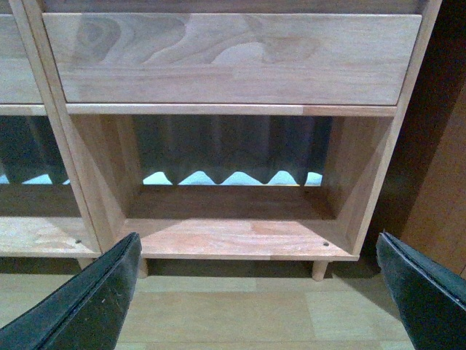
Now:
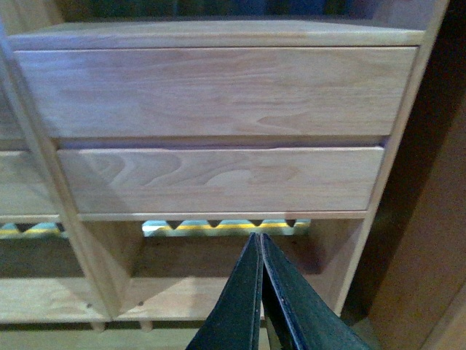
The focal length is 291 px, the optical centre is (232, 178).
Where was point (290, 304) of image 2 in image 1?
on the gripper
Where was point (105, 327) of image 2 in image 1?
hidden
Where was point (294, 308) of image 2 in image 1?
on the gripper
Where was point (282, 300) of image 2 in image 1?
on the gripper
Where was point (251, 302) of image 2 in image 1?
on the gripper
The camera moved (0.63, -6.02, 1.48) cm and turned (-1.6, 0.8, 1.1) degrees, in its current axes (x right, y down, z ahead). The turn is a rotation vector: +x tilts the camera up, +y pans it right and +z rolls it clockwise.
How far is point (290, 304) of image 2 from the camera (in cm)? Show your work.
In image 1: it moves with the camera, so can't triangulate
Depth by eye ~ 6.7 cm
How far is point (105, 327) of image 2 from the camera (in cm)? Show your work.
In image 1: hidden, so can't triangulate
Depth by eye ~ 82.2 cm
